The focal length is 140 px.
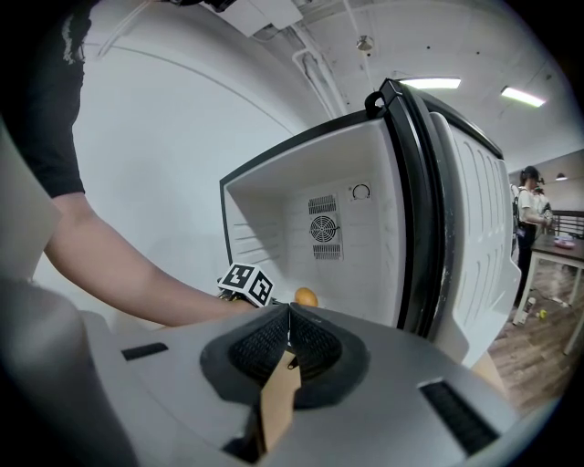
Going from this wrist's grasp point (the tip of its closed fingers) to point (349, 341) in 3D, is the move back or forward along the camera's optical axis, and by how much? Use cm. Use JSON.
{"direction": "back", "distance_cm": 4.9}

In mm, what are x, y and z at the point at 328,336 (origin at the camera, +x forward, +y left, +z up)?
(67, -20, -59)

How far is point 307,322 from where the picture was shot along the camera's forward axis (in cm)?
8.3

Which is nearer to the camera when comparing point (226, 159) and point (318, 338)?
point (318, 338)

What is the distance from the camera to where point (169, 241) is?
0.429 m

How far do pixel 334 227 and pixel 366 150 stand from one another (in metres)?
0.227

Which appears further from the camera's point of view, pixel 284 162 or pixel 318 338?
pixel 284 162

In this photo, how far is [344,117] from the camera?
15.2 centimetres

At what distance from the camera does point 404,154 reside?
0.351 ft

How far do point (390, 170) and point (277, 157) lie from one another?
17.7cm

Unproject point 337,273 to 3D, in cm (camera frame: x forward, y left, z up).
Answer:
(39.7, -13.5, -12.0)

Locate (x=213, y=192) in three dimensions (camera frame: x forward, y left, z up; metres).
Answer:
(0.598, 0.384, 0.197)

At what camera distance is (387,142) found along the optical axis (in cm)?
13.1

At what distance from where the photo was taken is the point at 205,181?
563mm

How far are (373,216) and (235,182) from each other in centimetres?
35.2

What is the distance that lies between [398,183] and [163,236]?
26.67 inches

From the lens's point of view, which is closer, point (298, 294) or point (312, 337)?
point (312, 337)

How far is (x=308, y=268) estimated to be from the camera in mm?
448

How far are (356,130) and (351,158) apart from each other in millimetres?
71

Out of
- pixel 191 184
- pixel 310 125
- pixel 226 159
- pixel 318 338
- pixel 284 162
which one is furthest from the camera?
pixel 310 125

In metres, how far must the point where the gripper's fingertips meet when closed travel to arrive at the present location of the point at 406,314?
0.156

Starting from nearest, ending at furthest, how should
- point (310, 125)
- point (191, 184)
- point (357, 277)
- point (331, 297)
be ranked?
point (357, 277), point (331, 297), point (191, 184), point (310, 125)

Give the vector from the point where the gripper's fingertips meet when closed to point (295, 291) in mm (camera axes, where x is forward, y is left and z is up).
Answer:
(384, -17, -163)

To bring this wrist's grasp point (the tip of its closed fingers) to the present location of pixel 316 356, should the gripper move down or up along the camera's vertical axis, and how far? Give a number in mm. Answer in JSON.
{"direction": "down", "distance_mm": 28}

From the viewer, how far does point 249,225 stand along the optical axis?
0.382 metres

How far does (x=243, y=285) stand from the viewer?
0.224m

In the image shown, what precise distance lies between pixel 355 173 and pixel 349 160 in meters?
0.087
